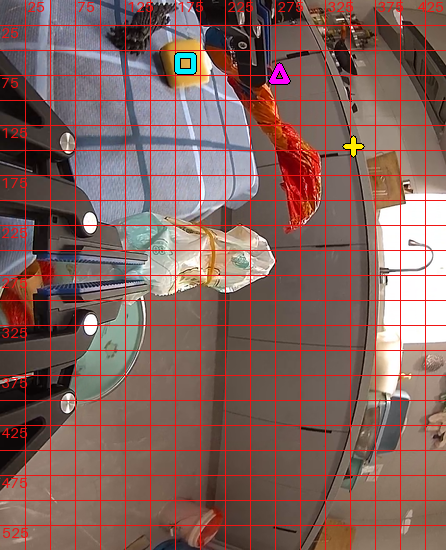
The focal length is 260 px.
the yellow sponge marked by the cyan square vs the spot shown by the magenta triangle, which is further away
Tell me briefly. Farther: the spot shown by the magenta triangle
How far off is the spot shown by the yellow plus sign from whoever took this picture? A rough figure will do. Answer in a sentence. The spot shown by the yellow plus sign sits about 39 inches away.
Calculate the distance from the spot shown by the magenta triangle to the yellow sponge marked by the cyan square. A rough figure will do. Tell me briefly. approx 56 inches
